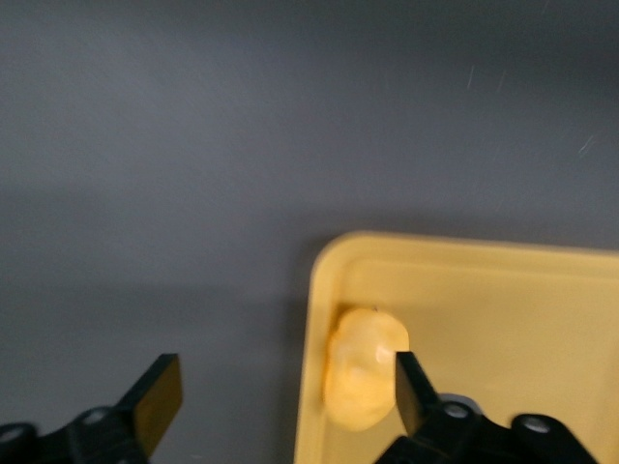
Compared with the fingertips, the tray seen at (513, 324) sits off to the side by 18 centimeters right.
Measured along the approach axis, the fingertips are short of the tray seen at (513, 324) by 15 centimeters.
